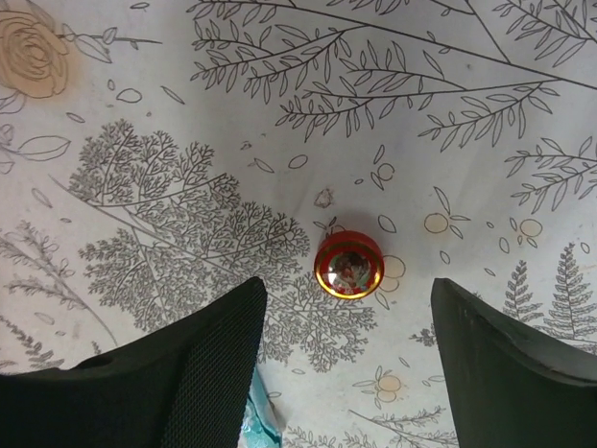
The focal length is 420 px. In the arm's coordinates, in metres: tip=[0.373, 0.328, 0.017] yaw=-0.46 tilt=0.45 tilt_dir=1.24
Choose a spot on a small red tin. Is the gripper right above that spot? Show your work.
Small red tin: at (350, 267)
Spot straight below the gripper: (349, 280)
Offset right in the image ≈ 0.002 m
Offset up in the image ≈ 0.005 m
Image right, in the arm's axes = (cos(yaw), sin(yaw)) = (cos(-0.46), sin(-0.46)) = (0.896, -0.444)
Image up, in the arm's axes = (-sin(yaw), cos(yaw)) = (0.444, 0.896)
Move = offset right · image right + offset up · image up = 0.002 · (0.896, -0.444) + 0.005 · (0.444, 0.896) = (0.004, 0.004) m
Goal = tip + move = (0.373, 0.328) + (0.004, 0.004) = (0.377, 0.332) m
Length of the move = √(0.004² + 0.004²) = 0.006 m
Lined up (within 0.02 m)? 0.006 < 0.02, so yes
